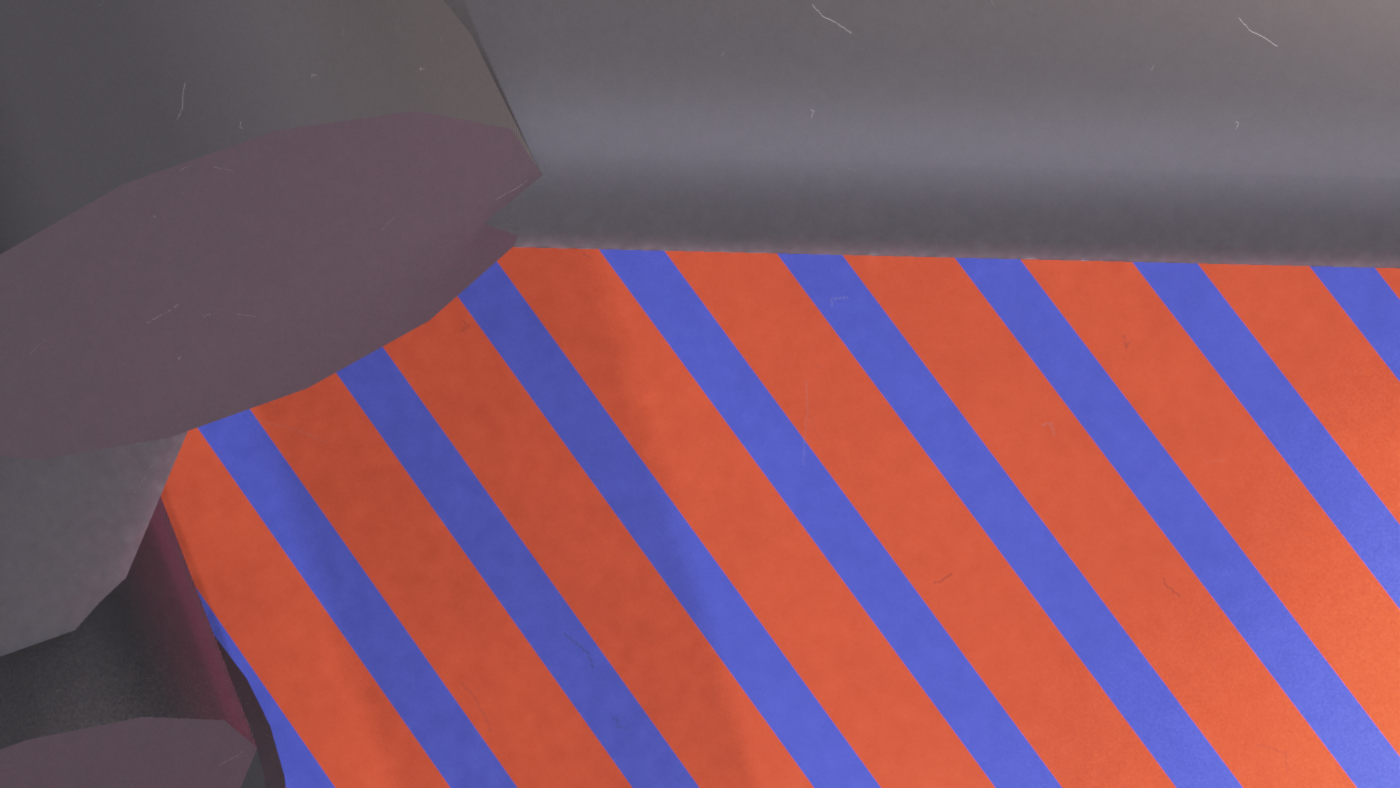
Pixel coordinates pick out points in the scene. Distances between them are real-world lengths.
Q1. what is distance between point x=351, y=417 and point x=246, y=694
A1. 82 mm

Q2. How far back from the lens is point x=156, y=630?
A2. 976 mm

Q3. How far apart are point x=220, y=644 and point x=529, y=453 in real space, point to point?
A3. 88 mm

Q4. depth from camera for point x=246, y=694
A4. 1162 mm

Q5. Point x=351, y=417 — depth?
A5. 1220 mm

